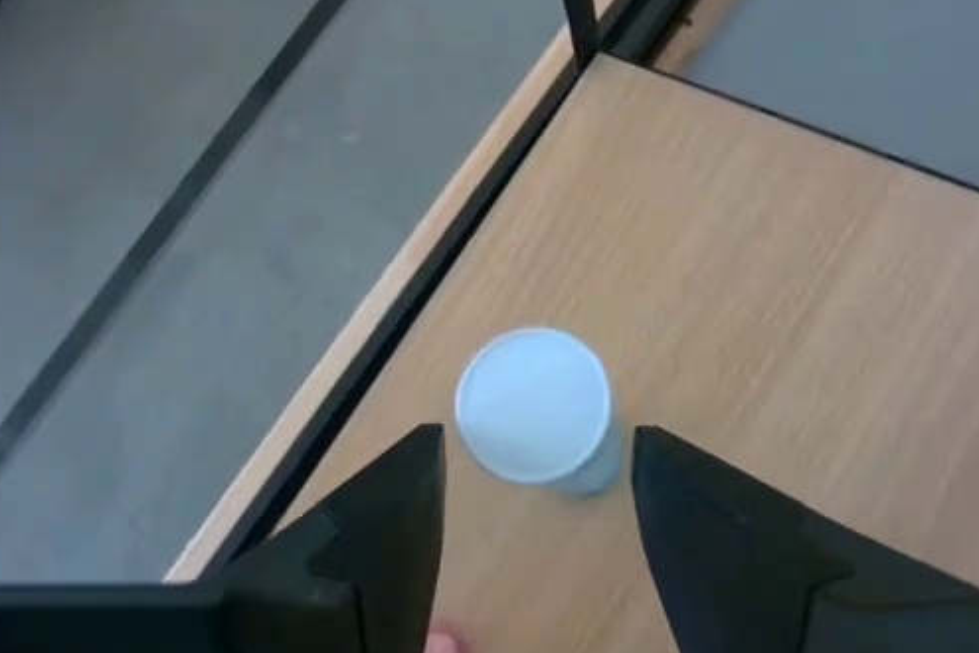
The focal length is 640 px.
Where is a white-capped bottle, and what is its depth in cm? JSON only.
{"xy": [534, 408], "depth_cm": 10.4}
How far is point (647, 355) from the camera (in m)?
0.16
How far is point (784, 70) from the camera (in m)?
0.22
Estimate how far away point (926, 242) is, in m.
0.15
